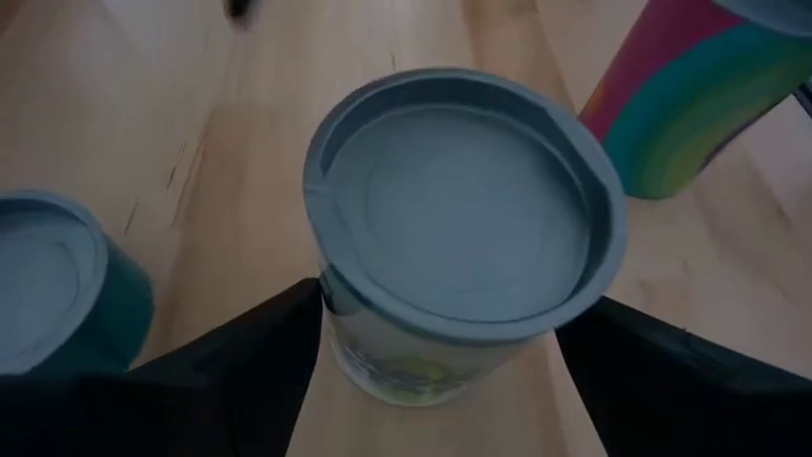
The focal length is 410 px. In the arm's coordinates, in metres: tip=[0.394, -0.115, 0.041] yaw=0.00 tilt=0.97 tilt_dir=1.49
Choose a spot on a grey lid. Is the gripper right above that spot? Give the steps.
Grey lid: pixel (464, 216)
Spot straight below the gripper: (446, 304)
Gap right in the picture ≈ -0.002 m
Gap up in the picture ≈ 0.004 m
Picture right, in the arm's axes = (cos(yaw), sin(yaw)) = (cos(0.00), sin(0.00)) = (1.000, 0.000)
Picture up, in the arm's axes = (-sin(yaw), cos(yaw)) = (0.000, 1.000)
Move = gap right × picture right + gap up × picture up = -0.002 × (1.000, 0.000) + 0.004 × (0.000, 1.000) = (-0.002, 0.004) m
New position = tip + move = (0.394, -0.115) + (-0.002, 0.004) = (0.392, -0.111) m
Length of the move = √((-0.002)² + 0.004²) = 0.004 m
Lined up (within 0.02 m)? 0.004 < 0.02, so yes
